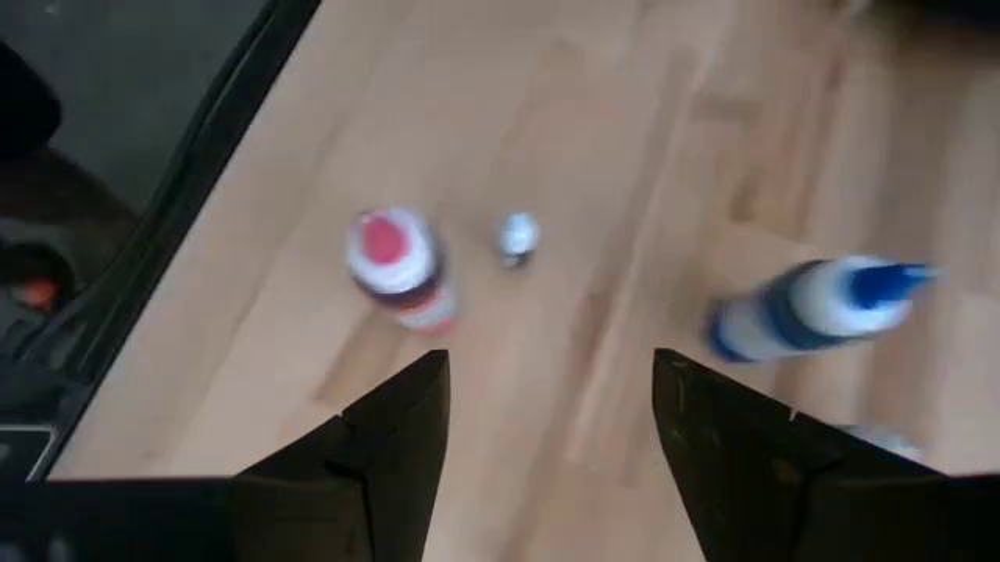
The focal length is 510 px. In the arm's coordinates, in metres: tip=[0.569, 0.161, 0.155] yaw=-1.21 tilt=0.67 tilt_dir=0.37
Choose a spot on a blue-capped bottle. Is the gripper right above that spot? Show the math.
Blue-capped bottle: pixel (813, 305)
Going straight down, the gripper lands at: (532, 410)
Gap right in the picture ≈ 0.096 m
Gap up in the picture ≈ 0.031 m
Picture right, in the arm's axes = (cos(yaw), sin(yaw)) = (cos(-1.21), sin(-1.21)) = (0.353, -0.936)
Picture up, in the arm's axes = (-sin(yaw), cos(yaw)) = (0.936, 0.353)
Move = gap right × picture right + gap up × picture up = 0.096 × (0.353, -0.936) + 0.031 × (0.936, 0.353) = (0.063, -0.079) m
Goal = tip + move = (0.569, 0.161) + (0.063, -0.079) = (0.632, 0.082) m
Length of the move = √(0.063² + (-0.079)²) = 0.101 m
Lined up (within 0.02 m)? 0.101 ≥ 0.02, so no
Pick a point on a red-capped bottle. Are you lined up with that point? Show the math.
Red-capped bottle: pixel (399, 273)
Going straight down, the gripper lands at: (532, 410)
Gap right in the picture ≈ -0.048 m
Gap up in the picture ≈ 0.038 m
Picture right, in the arm's axes = (cos(yaw), sin(yaw)) = (cos(-1.21), sin(-1.21)) = (0.353, -0.936)
Picture up, in the arm's axes = (-sin(yaw), cos(yaw)) = (0.936, 0.353)
Move = gap right × picture right + gap up × picture up = -0.048 × (0.353, -0.936) + 0.038 × (0.936, 0.353) = (0.019, 0.058) m
Goal = tip + move = (0.569, 0.161) + (0.019, 0.058) = (0.588, 0.219) m
Length of the move = √(0.019² + 0.058²) = 0.061 m
Lined up (within 0.02 m)? 0.061 ≥ 0.02, so no
